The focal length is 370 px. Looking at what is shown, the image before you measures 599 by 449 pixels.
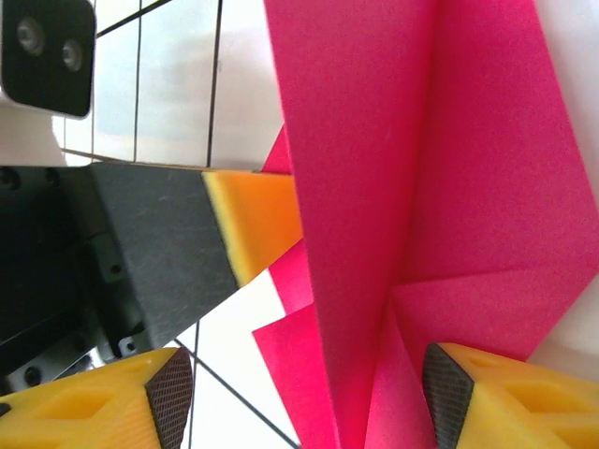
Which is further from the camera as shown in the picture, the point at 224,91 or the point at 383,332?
the point at 224,91

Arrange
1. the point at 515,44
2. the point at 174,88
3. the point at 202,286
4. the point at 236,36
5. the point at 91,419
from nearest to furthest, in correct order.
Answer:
the point at 91,419
the point at 515,44
the point at 202,286
the point at 236,36
the point at 174,88

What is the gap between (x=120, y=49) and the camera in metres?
0.27

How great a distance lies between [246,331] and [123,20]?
0.796 feet

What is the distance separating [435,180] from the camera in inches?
3.96

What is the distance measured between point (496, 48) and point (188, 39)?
0.17 metres

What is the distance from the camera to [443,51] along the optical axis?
9.6 centimetres

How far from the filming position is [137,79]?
25.1 centimetres

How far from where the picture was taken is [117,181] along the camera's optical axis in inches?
4.17

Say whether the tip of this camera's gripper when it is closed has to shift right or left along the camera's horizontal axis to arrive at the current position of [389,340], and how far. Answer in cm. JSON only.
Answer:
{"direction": "right", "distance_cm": 2.3}

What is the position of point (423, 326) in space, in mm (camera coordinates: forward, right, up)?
(97, 33, -26)

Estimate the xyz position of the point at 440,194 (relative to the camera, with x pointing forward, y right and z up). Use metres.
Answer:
(0.100, 0.038, 0.009)

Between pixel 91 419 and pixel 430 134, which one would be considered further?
pixel 430 134

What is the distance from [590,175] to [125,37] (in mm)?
290

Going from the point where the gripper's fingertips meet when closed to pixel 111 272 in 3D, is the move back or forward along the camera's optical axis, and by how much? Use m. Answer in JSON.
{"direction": "forward", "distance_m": 0.021}

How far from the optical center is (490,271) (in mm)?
92

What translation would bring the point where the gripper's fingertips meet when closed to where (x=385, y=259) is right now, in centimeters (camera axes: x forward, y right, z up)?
(0.3, 2.0, 2.6)

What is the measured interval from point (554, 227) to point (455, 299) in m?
0.03

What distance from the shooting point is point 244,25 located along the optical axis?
0.16 meters

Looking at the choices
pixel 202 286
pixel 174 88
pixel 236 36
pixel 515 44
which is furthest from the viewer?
pixel 174 88

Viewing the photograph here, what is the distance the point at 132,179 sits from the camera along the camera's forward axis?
0.10 m

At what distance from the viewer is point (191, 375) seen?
9.6 centimetres

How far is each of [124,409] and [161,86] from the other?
0.21 metres

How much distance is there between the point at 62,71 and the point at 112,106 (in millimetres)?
180

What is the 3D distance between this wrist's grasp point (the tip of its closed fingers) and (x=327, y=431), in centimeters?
4.8

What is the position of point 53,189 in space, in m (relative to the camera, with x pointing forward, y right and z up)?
(0.112, -0.075, 0.012)

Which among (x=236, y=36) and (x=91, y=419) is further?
(x=236, y=36)
